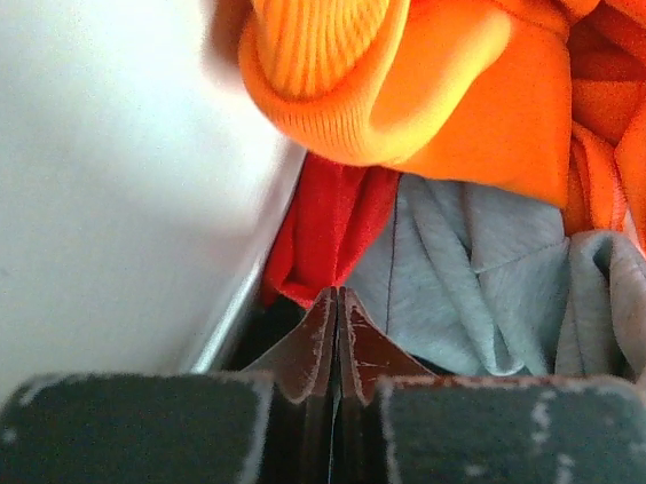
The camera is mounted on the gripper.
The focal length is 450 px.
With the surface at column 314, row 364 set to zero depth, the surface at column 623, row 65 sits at 14 cm.
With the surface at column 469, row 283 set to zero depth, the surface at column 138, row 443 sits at -25 cm.
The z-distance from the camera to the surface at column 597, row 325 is 24 cm.
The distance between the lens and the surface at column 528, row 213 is 26 cm.
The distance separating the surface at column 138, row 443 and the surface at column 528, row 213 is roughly 26 cm.
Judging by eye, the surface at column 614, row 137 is 23 cm from the camera.
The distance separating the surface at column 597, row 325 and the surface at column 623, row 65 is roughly 14 cm.
